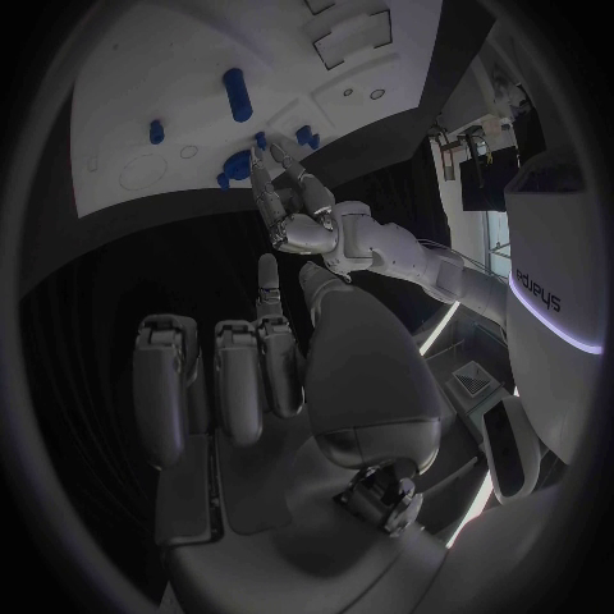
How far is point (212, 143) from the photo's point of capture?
16.3 centimetres

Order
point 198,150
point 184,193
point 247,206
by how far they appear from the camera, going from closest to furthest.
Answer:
1. point 198,150
2. point 184,193
3. point 247,206

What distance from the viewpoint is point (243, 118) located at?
0.10 metres

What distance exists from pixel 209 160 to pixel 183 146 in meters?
0.06

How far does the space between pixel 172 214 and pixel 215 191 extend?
0.333 ft

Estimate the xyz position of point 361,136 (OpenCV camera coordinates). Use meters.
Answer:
(0.131, -0.305, 0.303)

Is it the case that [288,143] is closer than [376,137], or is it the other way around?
[288,143]

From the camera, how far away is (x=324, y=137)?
266mm

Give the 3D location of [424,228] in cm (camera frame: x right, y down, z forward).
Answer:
(117.0, -60.0, 136.4)

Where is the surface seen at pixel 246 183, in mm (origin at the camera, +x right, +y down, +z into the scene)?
(-130, -223, 344)

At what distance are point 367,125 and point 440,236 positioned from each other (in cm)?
179.5

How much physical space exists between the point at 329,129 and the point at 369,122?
8.5 cm

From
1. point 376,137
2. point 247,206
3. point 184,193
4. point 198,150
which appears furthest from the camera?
point 247,206

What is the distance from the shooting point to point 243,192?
0.39 metres

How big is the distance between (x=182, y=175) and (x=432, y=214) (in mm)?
2001

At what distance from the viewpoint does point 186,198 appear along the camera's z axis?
0.861ft

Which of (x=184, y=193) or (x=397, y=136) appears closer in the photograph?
(x=184, y=193)

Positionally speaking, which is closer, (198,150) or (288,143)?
(198,150)

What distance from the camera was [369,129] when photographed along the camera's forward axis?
27.8cm

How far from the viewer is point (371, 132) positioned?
0.29 m

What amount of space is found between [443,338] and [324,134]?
10.080 ft

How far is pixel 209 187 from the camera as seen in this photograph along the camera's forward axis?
0.27 meters

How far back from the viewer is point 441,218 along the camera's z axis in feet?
4.61
